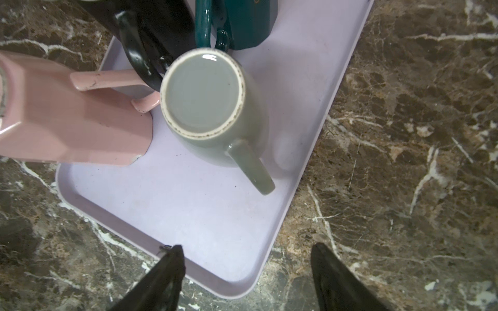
1. If the grey mug at x=210, y=107 tows the pink mug at x=67, y=121 behind it, which way is the pair heading in the image, left or right?
Right.
2. If something were placed exactly halfway between the pink mug at x=67, y=121 and the grey mug at x=210, y=107, would it appear to the left of the pink mug at x=67, y=121?
No.
